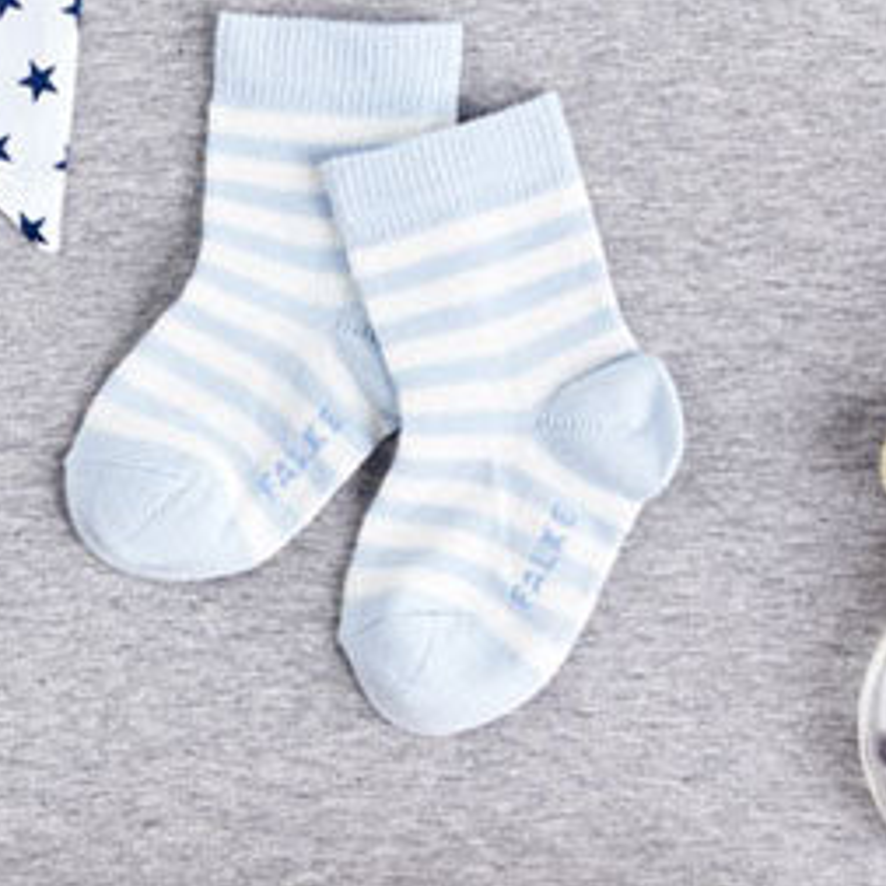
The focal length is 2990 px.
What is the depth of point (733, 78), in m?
0.639
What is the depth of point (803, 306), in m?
0.638
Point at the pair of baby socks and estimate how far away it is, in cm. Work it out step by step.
Pixel: (376, 351)
Edge pixels: (306, 22), (474, 723)
Size in pixels = √((474 − 306)² + (723 − 22)²) = 721 px
True size ≈ 15.1 cm
Distance = focal length × true size ÷ size in pixels = 2990 × 15.1 ÷ 721 = 62.6 cm
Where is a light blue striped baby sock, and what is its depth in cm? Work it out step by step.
Pixel: (492, 414)
Edge pixels: (485, 723), (506, 113)
Size in pixels = √((506 − 485)² + (723 − 113)²) = 610 px
True size ≈ 12.7 cm
Distance = focal length × true size ÷ size in pixels = 2990 × 12.7 ÷ 610 = 62.3 cm
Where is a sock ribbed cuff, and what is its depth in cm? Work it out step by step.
Pixel: (453, 173)
Edge pixels: (334, 208), (569, 138)
Size in pixels = √((569 − 334)² + (208 − 138)²) = 245 px
True size ≈ 5.1 cm
Distance = focal length × true size ÷ size in pixels = 2990 × 5.1 ÷ 245 = 62.2 cm
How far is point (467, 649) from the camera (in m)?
0.622
